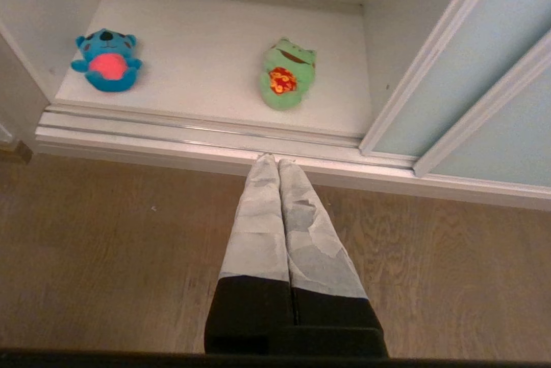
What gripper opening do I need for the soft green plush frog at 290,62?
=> 12.0cm.
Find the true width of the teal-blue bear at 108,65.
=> 13.4cm.
